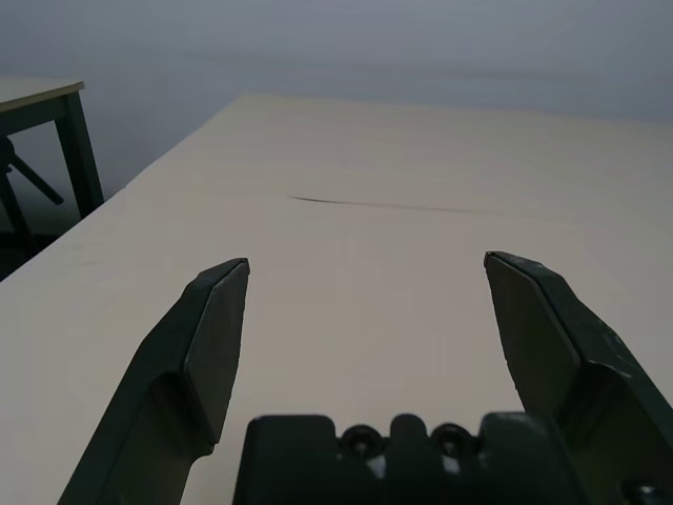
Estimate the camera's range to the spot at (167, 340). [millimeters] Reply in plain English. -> Somewhere near 83mm.
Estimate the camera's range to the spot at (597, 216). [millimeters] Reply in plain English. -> Somewhere near 448mm.
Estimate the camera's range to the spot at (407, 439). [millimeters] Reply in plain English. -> Somewhere near 61mm.
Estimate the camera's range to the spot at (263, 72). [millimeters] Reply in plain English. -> Somewhere near 859mm.
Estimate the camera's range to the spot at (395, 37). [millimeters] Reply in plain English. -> Somewhere near 786mm.
